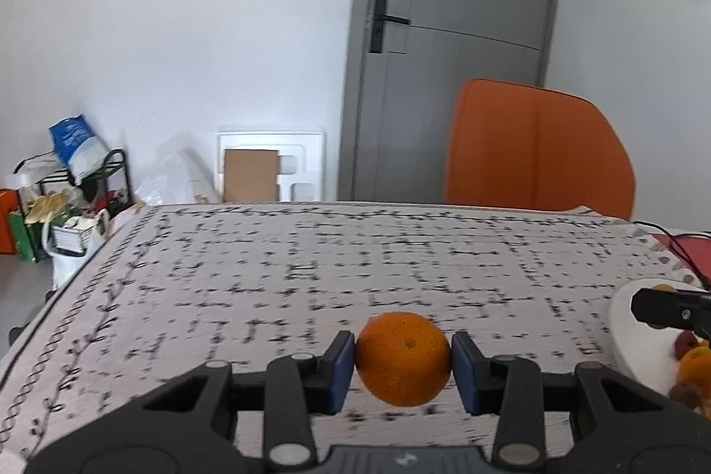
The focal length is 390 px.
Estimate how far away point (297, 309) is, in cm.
28.3
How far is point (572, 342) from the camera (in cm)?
28.2
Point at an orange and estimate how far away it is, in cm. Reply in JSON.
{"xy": [403, 358], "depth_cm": 12.9}
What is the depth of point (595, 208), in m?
0.789
